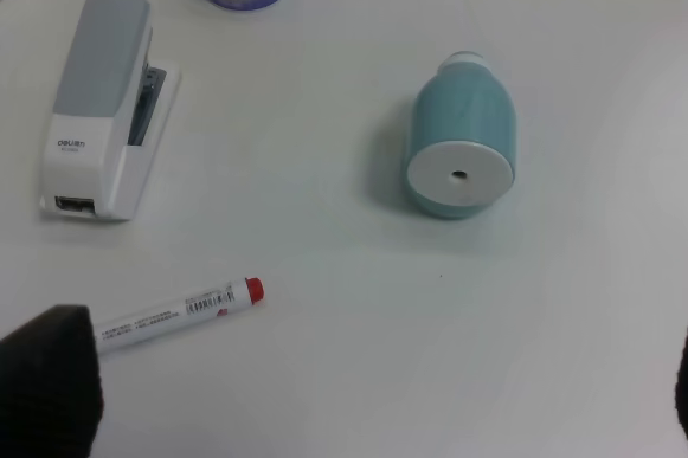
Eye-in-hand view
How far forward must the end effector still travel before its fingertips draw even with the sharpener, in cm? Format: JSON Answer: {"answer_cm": 24.9}
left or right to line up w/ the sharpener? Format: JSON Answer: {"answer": "right"}
